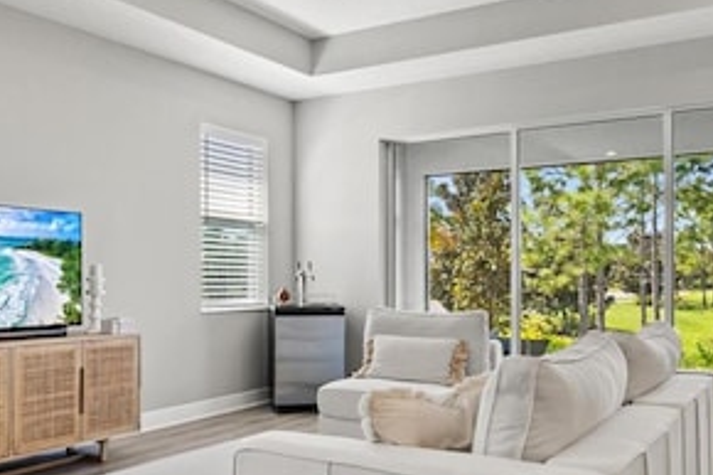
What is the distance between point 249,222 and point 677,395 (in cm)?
443

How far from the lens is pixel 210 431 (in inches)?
202

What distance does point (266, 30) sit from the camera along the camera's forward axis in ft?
18.4

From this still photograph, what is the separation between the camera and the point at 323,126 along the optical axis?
22.3ft

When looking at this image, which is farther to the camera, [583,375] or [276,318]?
[276,318]

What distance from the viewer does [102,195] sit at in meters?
5.04

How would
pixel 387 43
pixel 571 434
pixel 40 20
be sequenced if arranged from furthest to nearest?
pixel 387 43 → pixel 40 20 → pixel 571 434

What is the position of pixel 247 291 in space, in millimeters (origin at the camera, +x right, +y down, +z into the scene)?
(-930, 472, 6387)

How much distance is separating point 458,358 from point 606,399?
2.73m

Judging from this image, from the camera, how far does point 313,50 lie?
6121 millimetres

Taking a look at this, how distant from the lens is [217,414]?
228 inches

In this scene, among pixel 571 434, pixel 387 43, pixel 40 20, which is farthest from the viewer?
pixel 387 43

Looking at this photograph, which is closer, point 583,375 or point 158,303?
point 583,375

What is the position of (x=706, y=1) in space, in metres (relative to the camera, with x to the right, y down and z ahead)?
(2.08, -1.39, 4.68)

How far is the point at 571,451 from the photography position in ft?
5.57

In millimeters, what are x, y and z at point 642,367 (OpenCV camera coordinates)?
(952, 440, 2519)

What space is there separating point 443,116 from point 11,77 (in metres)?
3.24

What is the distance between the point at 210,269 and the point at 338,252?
1199 mm

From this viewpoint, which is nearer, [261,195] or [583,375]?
[583,375]

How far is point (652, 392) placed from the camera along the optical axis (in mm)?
2558

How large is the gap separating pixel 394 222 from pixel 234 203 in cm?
138

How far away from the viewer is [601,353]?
2177mm

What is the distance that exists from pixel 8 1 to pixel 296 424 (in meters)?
3.29
